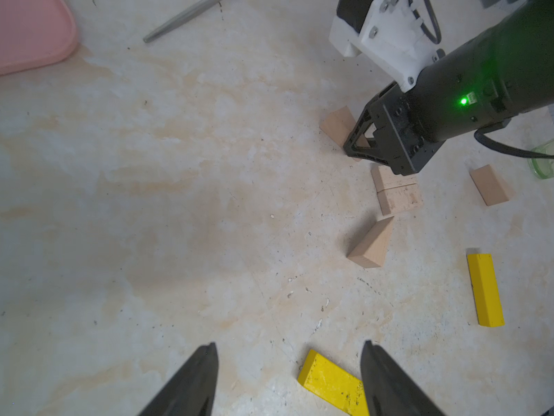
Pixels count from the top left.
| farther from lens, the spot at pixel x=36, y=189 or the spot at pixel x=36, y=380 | spot at pixel x=36, y=189 |
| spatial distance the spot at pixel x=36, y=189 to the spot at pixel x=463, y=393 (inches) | 18.7 |
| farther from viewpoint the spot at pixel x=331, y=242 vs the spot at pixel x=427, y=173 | spot at pixel x=427, y=173 |
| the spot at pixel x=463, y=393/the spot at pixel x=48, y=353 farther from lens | spot at pixel x=463, y=393 |
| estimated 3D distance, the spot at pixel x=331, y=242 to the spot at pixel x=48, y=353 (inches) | 9.8 |
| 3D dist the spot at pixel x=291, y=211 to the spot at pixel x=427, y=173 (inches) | 8.8 |
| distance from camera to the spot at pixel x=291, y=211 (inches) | 9.8 |
